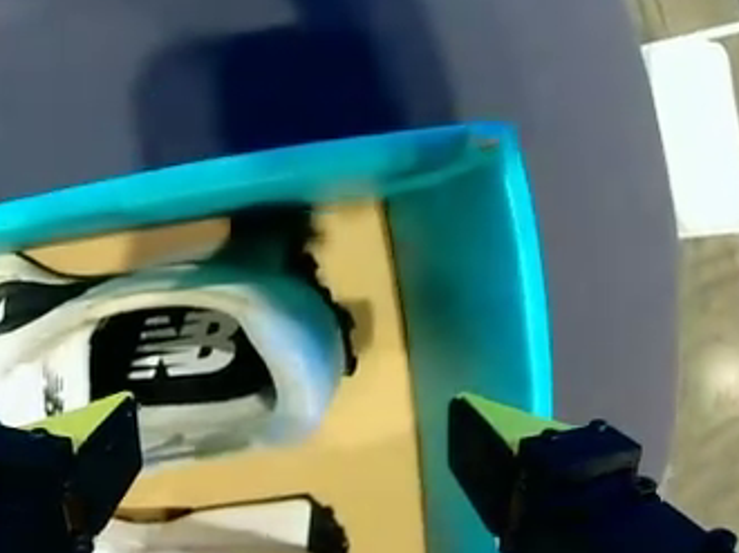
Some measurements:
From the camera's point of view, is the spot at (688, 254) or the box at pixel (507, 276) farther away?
The more distant is the spot at (688, 254).
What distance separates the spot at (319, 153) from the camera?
I'd estimate 117 mm.
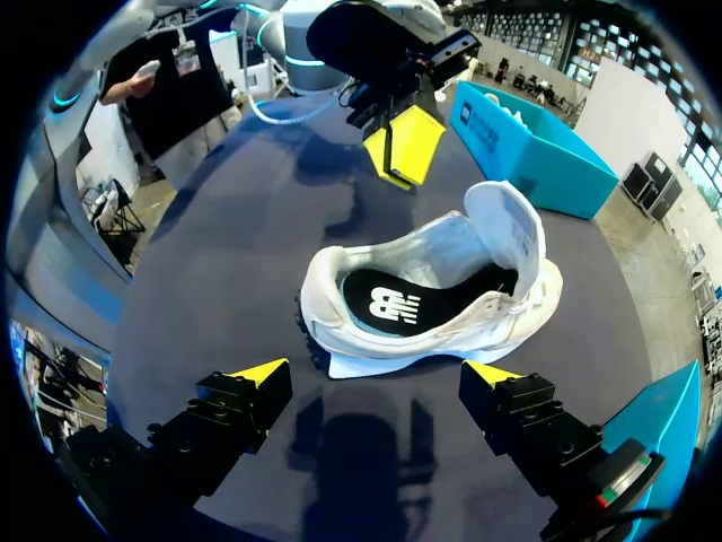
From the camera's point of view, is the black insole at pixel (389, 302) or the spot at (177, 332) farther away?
The more distant is the spot at (177, 332).
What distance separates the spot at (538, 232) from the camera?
I'd estimate 104 mm.
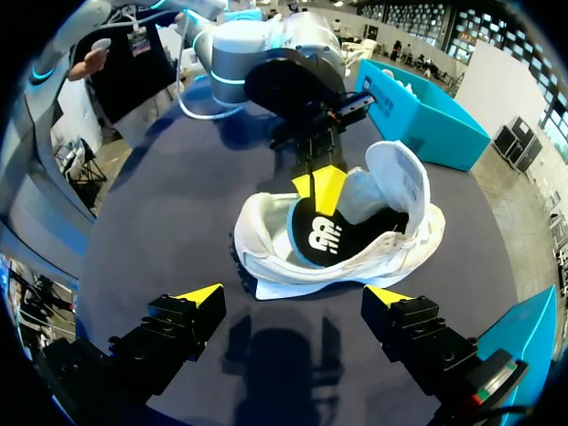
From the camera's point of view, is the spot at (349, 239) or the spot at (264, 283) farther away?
The more distant is the spot at (264, 283).
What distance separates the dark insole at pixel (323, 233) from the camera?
I'd estimate 154 mm.
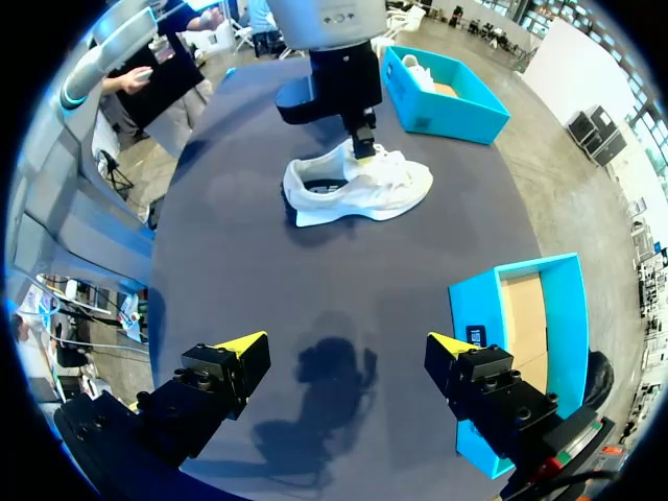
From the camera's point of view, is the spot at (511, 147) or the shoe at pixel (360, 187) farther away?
The more distant is the spot at (511, 147).
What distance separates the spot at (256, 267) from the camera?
I'd estimate 375 mm.
